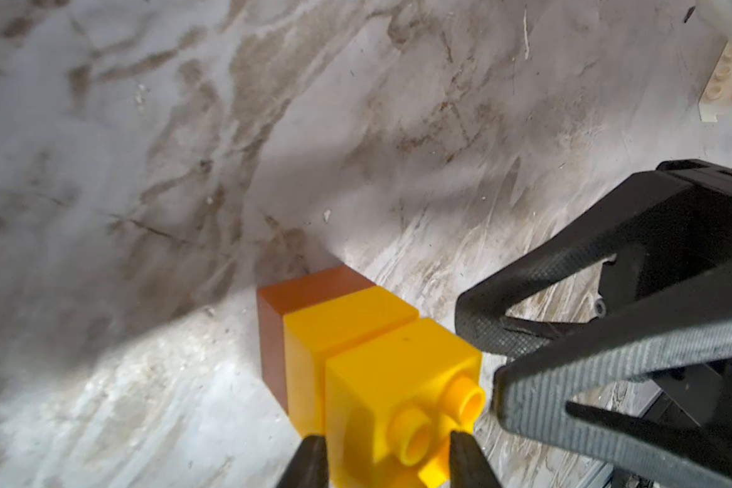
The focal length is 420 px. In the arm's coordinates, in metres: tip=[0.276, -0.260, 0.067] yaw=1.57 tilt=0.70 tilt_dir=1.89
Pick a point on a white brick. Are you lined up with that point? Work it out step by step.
White brick: at (723, 82)
Where the gripper would land if it went straight down: (390, 455)
Offset right in the image ≈ 0.329 m
Offset up in the image ≈ 0.081 m
Image right, in the arm's axes = (cos(yaw), sin(yaw)) = (cos(1.57), sin(1.57)) = (0.001, 1.000)
Image up, in the arm's axes = (-sin(yaw), cos(yaw)) = (-1.000, 0.001)
Move = offset right × image right + offset up × image up = 0.329 × (0.001, 1.000) + 0.081 × (-1.000, 0.001) = (-0.081, 0.329) m
Target = tip + move = (0.276, -0.260) + (-0.081, 0.329) = (0.195, 0.069) m
Distance to move = √((-0.081)² + 0.329²) = 0.339 m
Lined up (within 0.02 m)? 0.339 ≥ 0.02, so no
